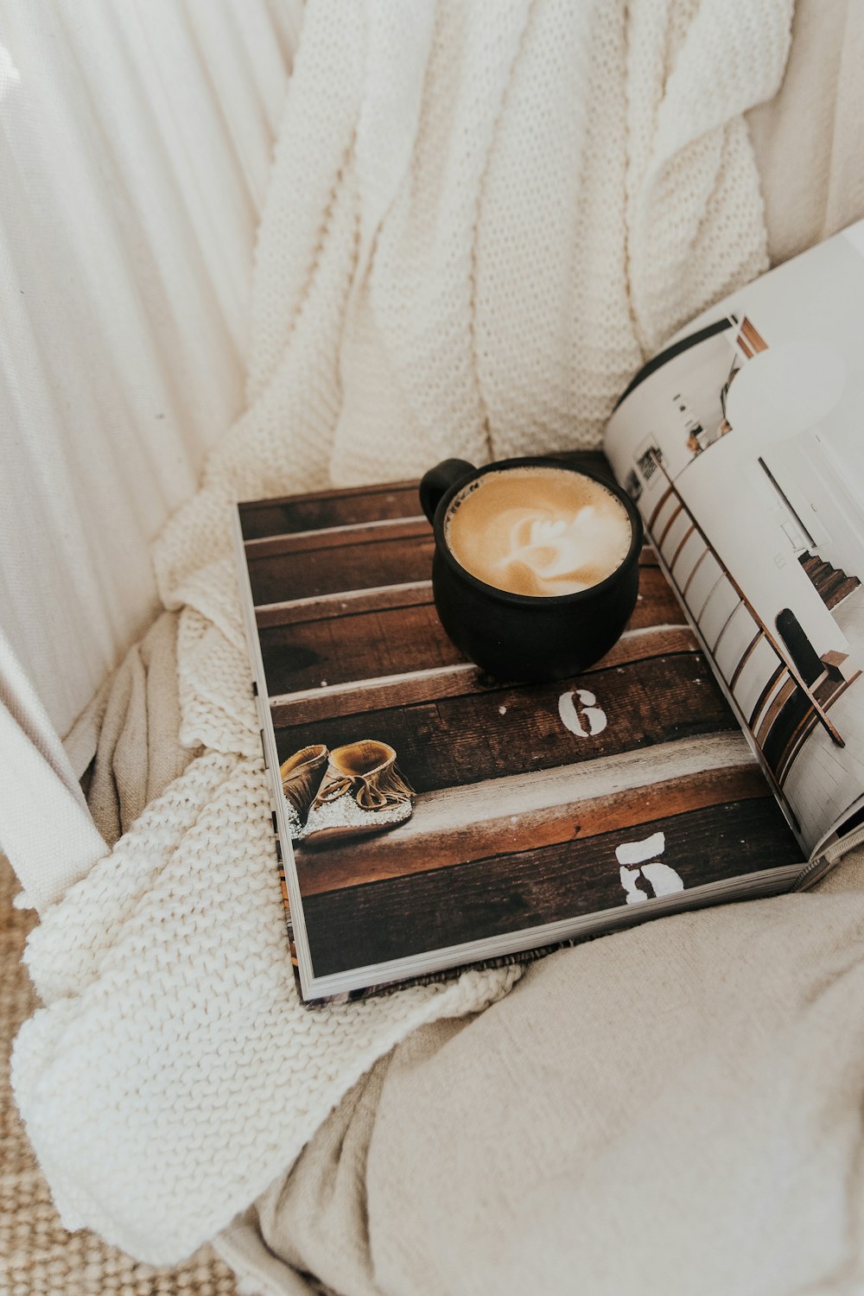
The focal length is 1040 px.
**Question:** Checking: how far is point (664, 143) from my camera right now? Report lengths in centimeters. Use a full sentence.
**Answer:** Point (664, 143) appears at a camera distance of 49 cm.

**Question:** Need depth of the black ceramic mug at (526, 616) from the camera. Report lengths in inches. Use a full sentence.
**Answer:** The black ceramic mug at (526, 616) appears at a camera distance of 16 in.

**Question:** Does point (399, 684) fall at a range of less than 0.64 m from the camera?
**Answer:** yes

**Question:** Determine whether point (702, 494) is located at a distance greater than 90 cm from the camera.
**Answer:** no

